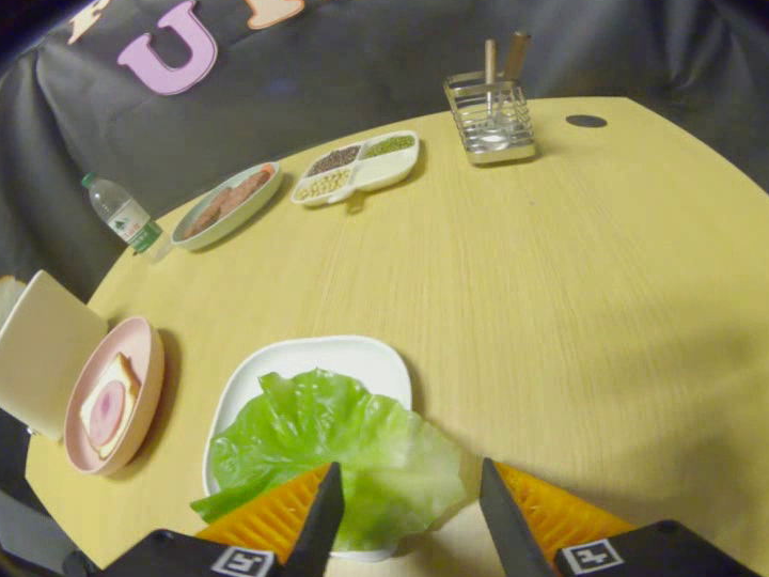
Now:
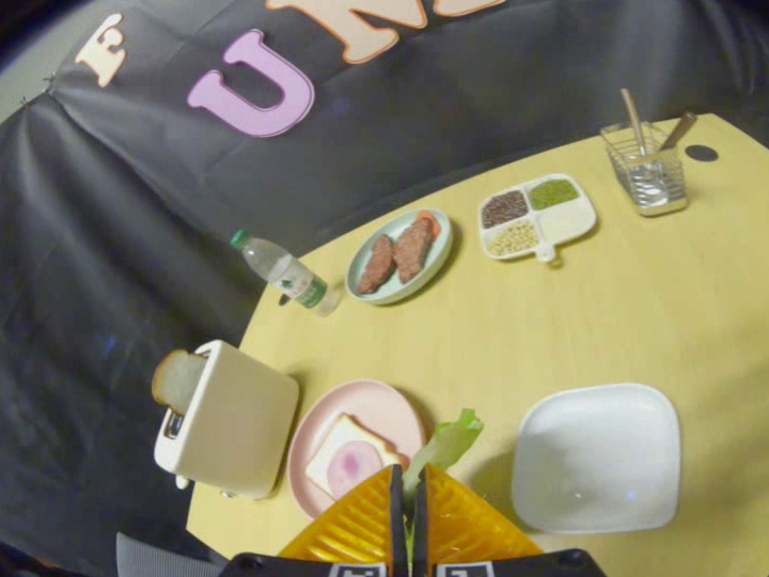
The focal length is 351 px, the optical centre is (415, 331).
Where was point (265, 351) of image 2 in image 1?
[104, 297]
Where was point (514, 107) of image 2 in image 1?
[398, 73]
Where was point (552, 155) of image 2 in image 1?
[425, 118]
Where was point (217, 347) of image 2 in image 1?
[35, 279]
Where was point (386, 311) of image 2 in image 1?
[195, 257]
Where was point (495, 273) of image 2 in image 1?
[296, 219]
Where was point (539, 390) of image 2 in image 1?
[272, 338]
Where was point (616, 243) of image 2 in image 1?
[430, 190]
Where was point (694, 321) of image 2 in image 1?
[492, 269]
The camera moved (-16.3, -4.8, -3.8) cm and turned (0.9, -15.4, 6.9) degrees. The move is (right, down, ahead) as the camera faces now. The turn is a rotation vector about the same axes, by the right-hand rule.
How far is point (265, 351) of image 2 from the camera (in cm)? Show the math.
Same point in image 1: (104, 297)
Lens distortion: too large to triangulate
Depth ≈ 68.9 cm
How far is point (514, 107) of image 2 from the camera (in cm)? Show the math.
Same point in image 1: (398, 73)
Lens distortion: too large to triangulate
Depth ≈ 54.5 cm
